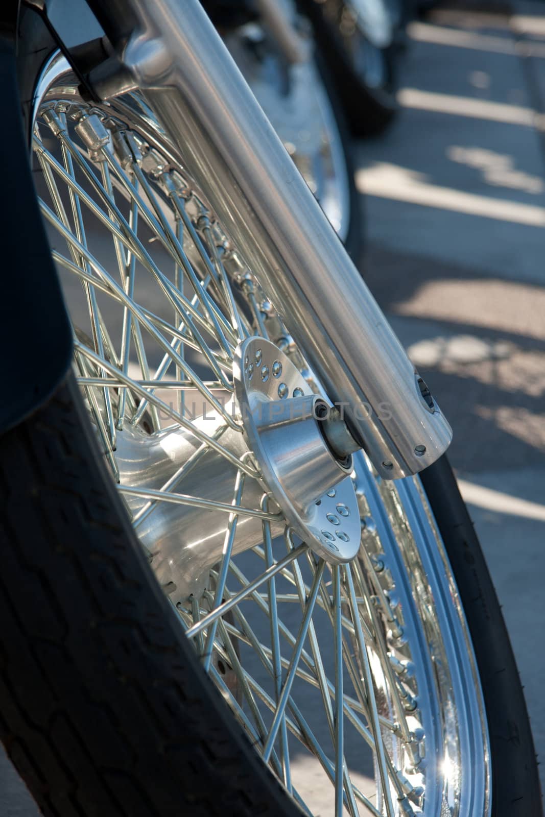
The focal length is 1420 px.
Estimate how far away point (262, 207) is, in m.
0.609
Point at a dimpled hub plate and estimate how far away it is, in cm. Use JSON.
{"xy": [332, 504], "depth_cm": 69.8}
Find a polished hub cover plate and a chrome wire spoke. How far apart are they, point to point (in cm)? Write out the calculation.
Polished hub cover plate: pixel (295, 450), depth ~ 65.6 cm
Chrome wire spoke: pixel (276, 649), depth ~ 67.8 cm
Difference in the image plane ~ 9.6 cm
Depth difference = 67.8 - 65.6 = 2.2 cm
Total distance = sqrt(difference in the image plane**2 + depth difference**2) = sqrt(9.6**2 + 2.2**2) = 9.8 cm
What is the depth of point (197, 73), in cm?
58.4
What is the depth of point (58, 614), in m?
0.506
